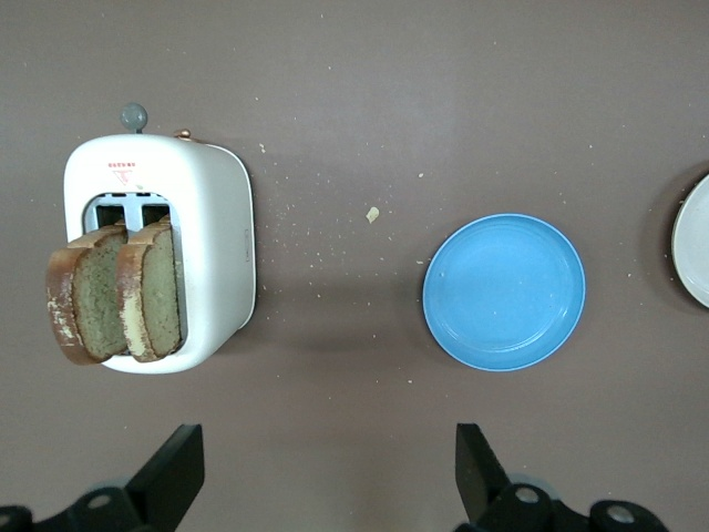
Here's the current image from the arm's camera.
on the wrist cam picture how far up or down is the blue plate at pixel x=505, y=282 from where the fingers aim
Use a full sentence.
The vertical component of the blue plate's offset from the gripper axis, in the wrist image, is 1.5 cm up.
on the wrist cam picture how far up or down is the slice at pixel x=82, y=305 from where the fingers aim
Use a full sentence.
The vertical component of the slice at pixel x=82, y=305's offset from the gripper axis, in the wrist image, is 2.1 cm up.
Which way to the blue plate from the tool tip, left or right? Use a full sentence.
To grasp the blue plate, the jaws have to slide right.
